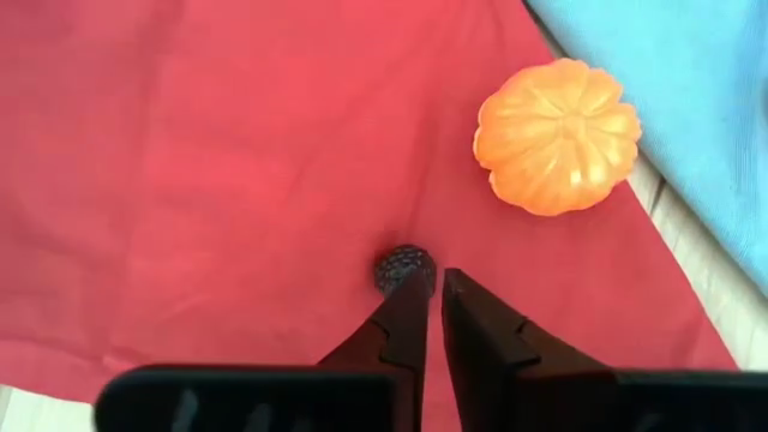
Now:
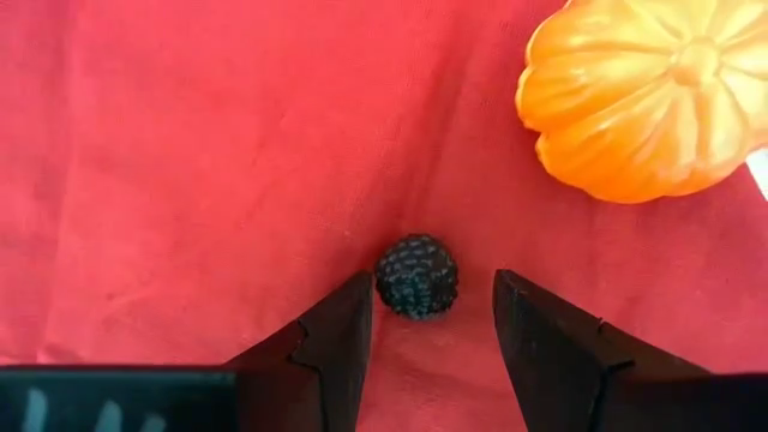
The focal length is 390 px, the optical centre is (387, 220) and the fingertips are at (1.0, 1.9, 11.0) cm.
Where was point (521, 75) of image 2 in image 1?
[475, 132]
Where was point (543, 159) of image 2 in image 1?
[493, 187]
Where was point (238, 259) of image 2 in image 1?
[276, 267]
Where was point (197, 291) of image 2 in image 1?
[241, 294]
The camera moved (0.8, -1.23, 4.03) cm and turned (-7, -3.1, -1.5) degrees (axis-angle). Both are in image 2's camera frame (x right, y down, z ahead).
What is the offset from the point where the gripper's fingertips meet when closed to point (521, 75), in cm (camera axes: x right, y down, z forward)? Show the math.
Match in image 1: (475, 132)
Lens distortion: small
Corrected for the turn = (475, 132) rotated by (7, 3.1, 1.5) degrees = (504, 81)
Shift in x = 504 - 521 = -17 px
Pixels from centre = 504 - 387 = 117 px
Depth = (focal length · move right - pixels from centre · move ahead) / shift = (390 · 0.8 - 117 · 4.03) / (-17) = (312 - 471.51) / (-17) = -159.51 / (-17) = 9.4 cm
Right of the camera = (x - centre x) · depth / focal length = (521 - 387) · 9.4 / 390 = 3.2 cm
Down from the camera = (y - centre y) · depth / focal length = (75 - 220) · 9.4 / 390 = -3.5 cm
Offset = (right, down, depth) - fingertips = (3.2, -3.5, 9.4) - (1.0, 1.9, 11.0) = (2.2, -5.4, -1.6) cm
Between the fingers? no
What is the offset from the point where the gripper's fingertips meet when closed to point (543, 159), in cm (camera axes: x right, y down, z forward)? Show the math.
Match in image 1: (493, 187)
Lens distortion: small
Corrected for the turn = (493, 187) rotated by (7, 3.1, 1.5) degrees = (520, 140)
Shift in x = 520 - 543 = -23 px
Pixels from centre = 520 - 387 = 133 px
Depth = (focal length · move right - pixels from centre · move ahead) / shift = (390 · 0.8 - 133 · 4.03) / (-23) = (312 - 535.99) / (-23) = -223.99 / (-23) = 9.7 cm
Right of the camera = (x - centre x) · depth / focal length = (543 - 387) · 9.7 / 390 = 3.9 cm
Down from the camera = (y - centre y) · depth / focal length = (159 - 220) · 9.7 / 390 = -1.5 cm
Offset = (right, down, depth) - fingertips = (3.9, -1.5, 9.7) - (1.0, 1.9, 11.0) = (2.9, -3.4, -1.3) cm
Between the fingers? no
